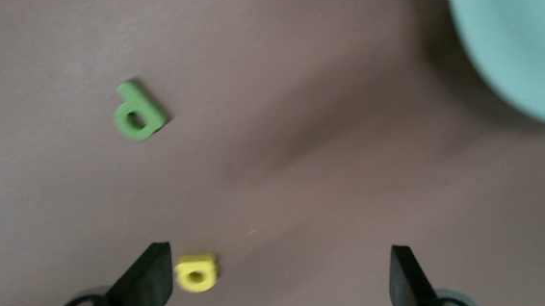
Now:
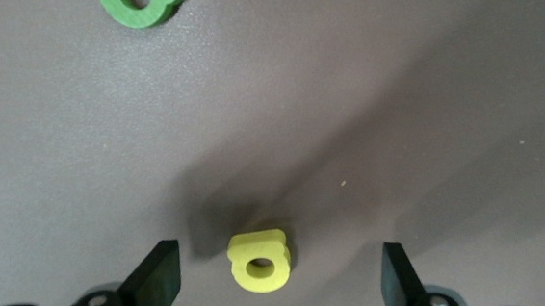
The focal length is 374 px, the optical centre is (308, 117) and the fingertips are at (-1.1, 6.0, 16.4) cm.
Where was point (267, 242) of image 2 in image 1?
[203, 261]
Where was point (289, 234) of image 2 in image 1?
[218, 257]
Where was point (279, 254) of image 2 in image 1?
[209, 270]
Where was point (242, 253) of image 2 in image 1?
[186, 267]
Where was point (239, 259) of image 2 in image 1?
[183, 271]
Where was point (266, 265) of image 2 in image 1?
[201, 275]
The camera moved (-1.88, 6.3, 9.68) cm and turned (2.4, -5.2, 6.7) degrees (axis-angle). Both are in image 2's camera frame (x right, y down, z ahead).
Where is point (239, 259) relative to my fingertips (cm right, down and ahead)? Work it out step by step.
In image 1: (183, 271)
Lens distortion: small
Without the rotation = (183, 271) rotated by (-2.4, 5.2, -6.7) degrees = (237, 297)
Parallax in y = 297 − 259 = 38 px
Pixels from centre = 297 − 117 = 180 px
Depth = (focal length × move down − pixels from centre × move ahead) ÷ parallax = (374 × 6.3 − 180 × 9.68) ÷ 38 = (2356.2 − 1742.4) ÷ 38 = 613.8 ÷ 38 = 16.2 cm
Right of the camera = (x − centre x) × depth ÷ focal length = (239 − 308) × 16.2 ÷ 374 = -3.0 cm
Down from the camera = (y − centre y) × depth ÷ focal length = (259 − 117) × 16.2 ÷ 374 = 6.2 cm
Offset = (right, down, depth) − fingertips = (-3.0, 6.2, 16.2) − (-1.1, 6.0, 16.4) = (-1.9, 0.2, -0.2) cm
Between the fingers? yes
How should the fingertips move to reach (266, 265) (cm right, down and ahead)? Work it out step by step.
In image 1: (201, 275)
Lens distortion: small
Without the rotation = (201, 275) rotated by (-2.4, 5.2, -6.7) degrees = (255, 300)
Parallax in y = 300 − 265 = 35 px
Pixels from centre = 300 − 117 = 183 px
Depth = (focal length × move down − pixels from centre × move ahead) ÷ parallax = (374 × 6.3 − 183 × 9.68) ÷ 35 = (2356.2 − 1771.44) ÷ 35 = 584.76 ÷ 35 = 16.7 cm
Right of the camera = (x − centre x) × depth ÷ focal length = (266 − 308) × 16.7 ÷ 374 = -1.9 cm
Down from the camera = (y − centre y) × depth ÷ focal length = (265 − 117) × 16.7 ÷ 374 = 6.6 cm
Offset = (right, down, depth) − fingertips = (-1.9, 6.6, 16.7) − (-1.1, 6.0, 16.4) = (-0.8, 0.6, 0.3) cm
Between the fingers? yes
